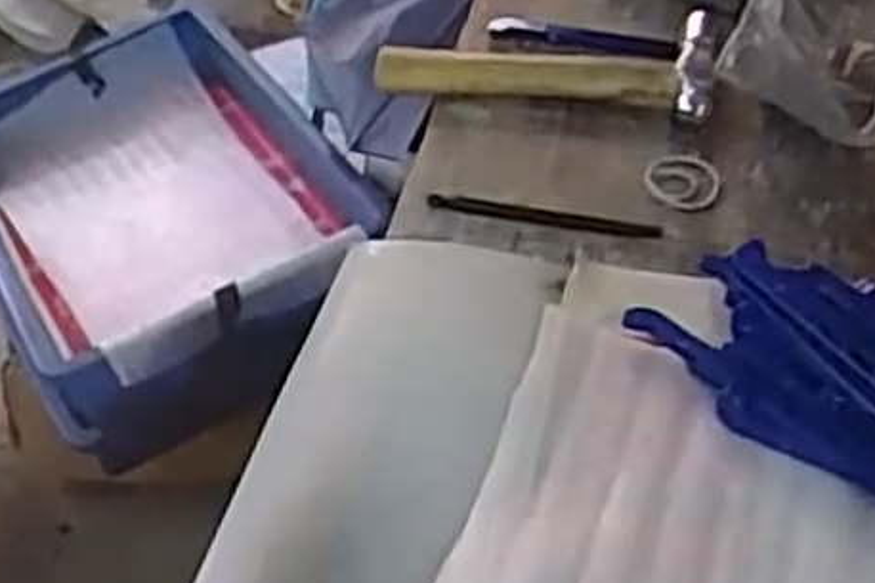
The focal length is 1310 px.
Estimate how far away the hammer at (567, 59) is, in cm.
60.5
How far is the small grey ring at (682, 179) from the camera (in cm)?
55.1
